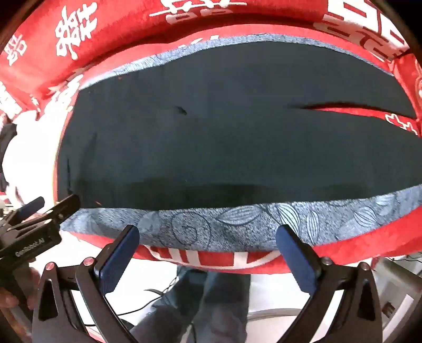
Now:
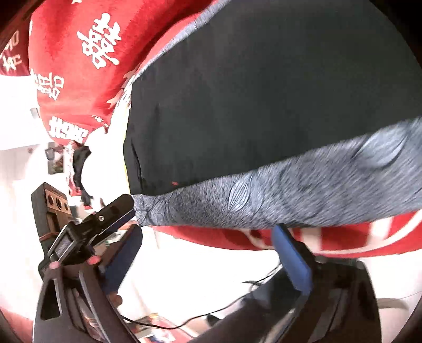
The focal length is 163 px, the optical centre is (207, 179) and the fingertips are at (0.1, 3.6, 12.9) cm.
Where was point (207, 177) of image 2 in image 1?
[124, 206]
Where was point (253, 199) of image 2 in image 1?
[154, 228]
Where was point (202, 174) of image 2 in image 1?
[120, 203]
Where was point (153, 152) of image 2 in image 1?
[83, 172]
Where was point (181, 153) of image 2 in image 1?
[106, 183]
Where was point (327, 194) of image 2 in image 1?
[200, 233]
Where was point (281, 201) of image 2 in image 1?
[171, 232]
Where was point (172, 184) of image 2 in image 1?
[95, 203]
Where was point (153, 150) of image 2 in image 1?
[84, 170]
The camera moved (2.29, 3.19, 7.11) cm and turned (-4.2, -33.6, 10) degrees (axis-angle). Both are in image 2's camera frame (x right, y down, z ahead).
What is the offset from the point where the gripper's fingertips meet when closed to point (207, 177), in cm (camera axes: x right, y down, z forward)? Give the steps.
Match in image 1: (124, 206)
Lens distortion: too large to triangulate
Depth ≈ 16.5 cm
Right of the camera = (x - centre x) * depth / focal length = (207 - 207) * 16.5 / 163 = 0.0 cm
Down from the camera = (y - centre y) * depth / focal length = (177 - 179) * 16.5 / 163 = -0.2 cm
From the fingertips = (right, down, depth) - fingertips = (0.0, -0.2, 16.5) - (0.1, 3.6, 12.9) = (-0.1, -3.8, 3.6) cm
Between the fingers? no
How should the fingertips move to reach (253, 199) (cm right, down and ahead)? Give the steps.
Match in image 1: (154, 228)
Lens distortion: too large to triangulate
Depth ≈ 13.4 cm
Right of the camera ≈ 4.0 cm
Down from the camera ≈ 1.7 cm
From the fingertips = (right, down, depth) - fingertips = (4.0, 1.7, 13.4) - (0.1, 3.6, 12.9) = (3.9, -1.9, 0.5) cm
Between the fingers? maybe
